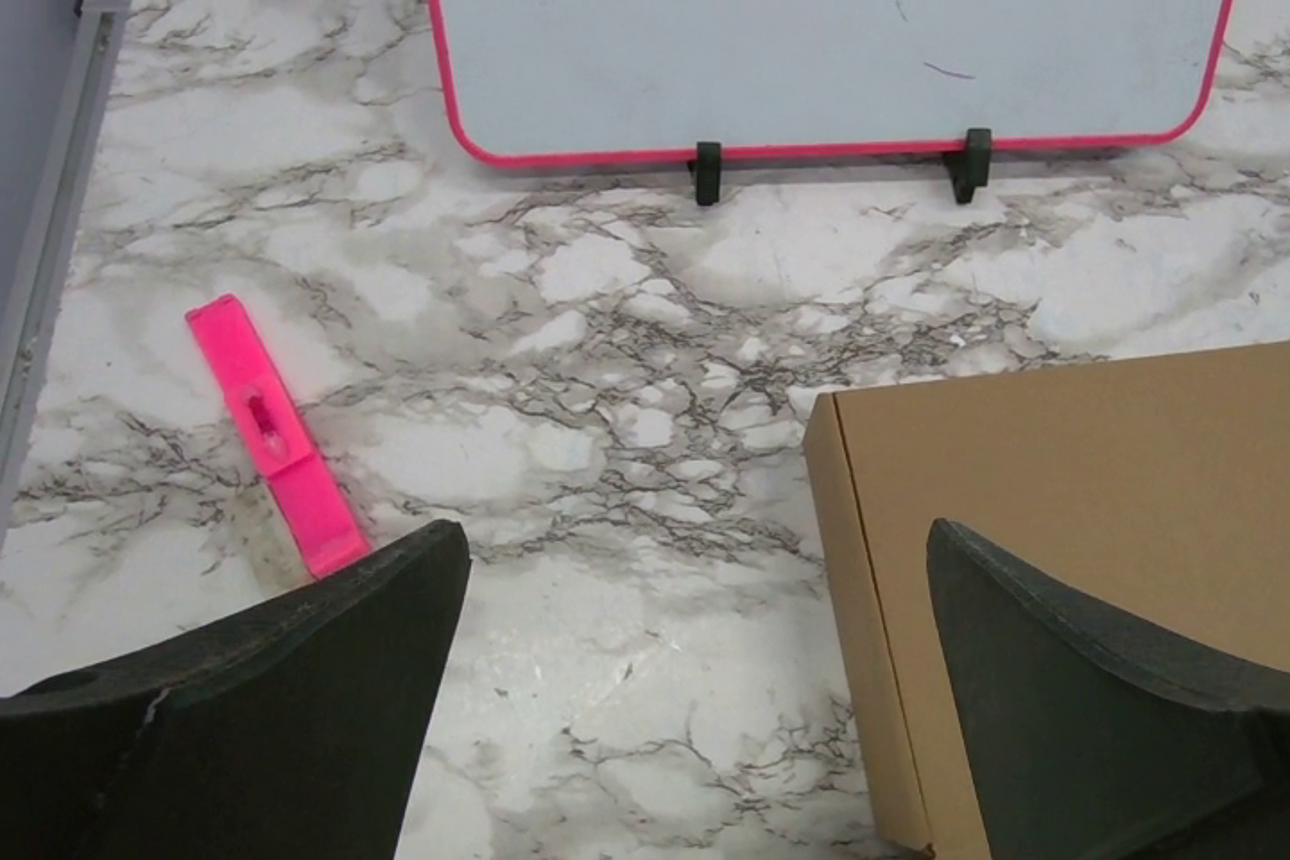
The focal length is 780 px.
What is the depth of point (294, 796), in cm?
9.0
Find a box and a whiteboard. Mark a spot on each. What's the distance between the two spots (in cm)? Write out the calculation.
Box: pixel (1197, 479), depth ≈ 33.1 cm
Whiteboard: pixel (584, 81), depth ≈ 39.6 cm
Difference in the image plane ≈ 34.1 cm
Depth difference = 39.6 - 33.1 = 6.5 cm
Distance = √(difference in the image plane² + depth difference²) = √(34.1² + 6.5²) = 34.7 cm
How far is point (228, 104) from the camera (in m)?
0.437
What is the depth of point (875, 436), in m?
0.327
